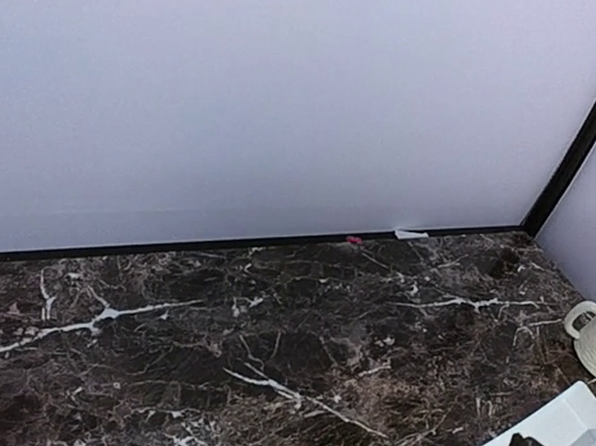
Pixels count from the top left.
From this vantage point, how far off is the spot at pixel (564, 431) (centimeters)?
41.9 cm

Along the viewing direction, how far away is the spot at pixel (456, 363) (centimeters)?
47.9 cm

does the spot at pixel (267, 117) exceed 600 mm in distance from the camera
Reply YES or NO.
NO

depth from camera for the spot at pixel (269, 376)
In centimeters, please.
40.8 cm

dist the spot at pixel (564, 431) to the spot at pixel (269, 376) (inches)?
14.4 in

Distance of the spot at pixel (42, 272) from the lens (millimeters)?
428 mm

